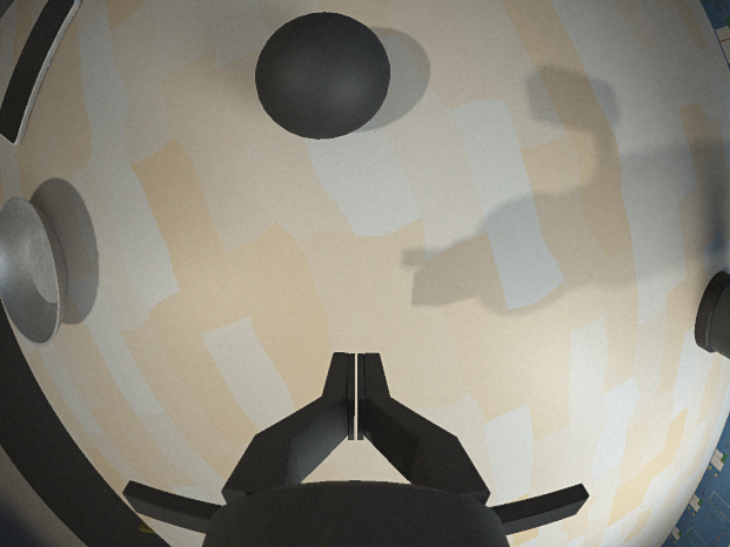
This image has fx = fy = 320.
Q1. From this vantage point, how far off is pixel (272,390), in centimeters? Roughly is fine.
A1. roughly 21 centimeters

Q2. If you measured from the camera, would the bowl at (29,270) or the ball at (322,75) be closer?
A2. the ball

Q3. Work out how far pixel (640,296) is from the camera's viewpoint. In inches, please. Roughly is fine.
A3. roughly 8 inches

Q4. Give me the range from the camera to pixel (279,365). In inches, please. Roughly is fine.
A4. roughly 8 inches

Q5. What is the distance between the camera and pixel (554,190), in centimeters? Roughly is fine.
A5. roughly 18 centimeters

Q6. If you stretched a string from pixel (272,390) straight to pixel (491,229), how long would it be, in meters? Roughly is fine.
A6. roughly 0.18 meters

